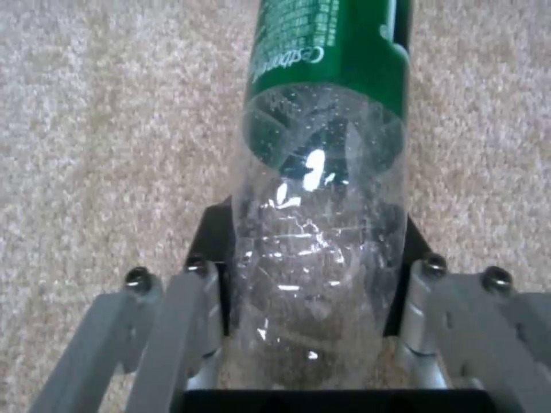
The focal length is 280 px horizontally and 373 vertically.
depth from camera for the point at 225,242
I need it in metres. 0.101 metres
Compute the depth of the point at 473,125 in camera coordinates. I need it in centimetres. 17.1 centimetres
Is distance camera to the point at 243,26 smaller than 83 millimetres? no
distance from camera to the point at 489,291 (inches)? 3.2 inches
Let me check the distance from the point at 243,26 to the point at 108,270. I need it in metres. 0.141 metres
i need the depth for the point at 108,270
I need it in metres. 0.147 metres
